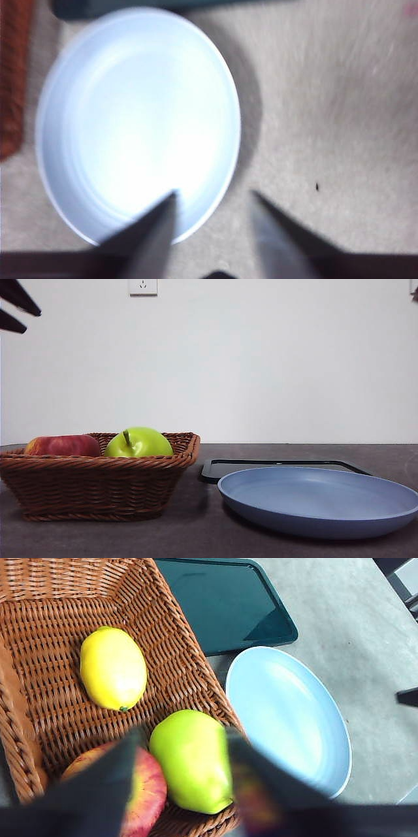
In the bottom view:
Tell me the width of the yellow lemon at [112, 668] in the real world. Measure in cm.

Maybe 5.7 cm.

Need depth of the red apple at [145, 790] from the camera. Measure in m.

The red apple at [145, 790] sits about 0.244 m away.

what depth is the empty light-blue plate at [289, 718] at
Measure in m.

The empty light-blue plate at [289, 718] sits about 0.476 m away.

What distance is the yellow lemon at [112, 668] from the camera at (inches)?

11.8 in.

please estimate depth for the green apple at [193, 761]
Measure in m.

0.275 m, roughly.

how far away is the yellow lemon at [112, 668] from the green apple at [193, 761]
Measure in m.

About 0.099 m apart.

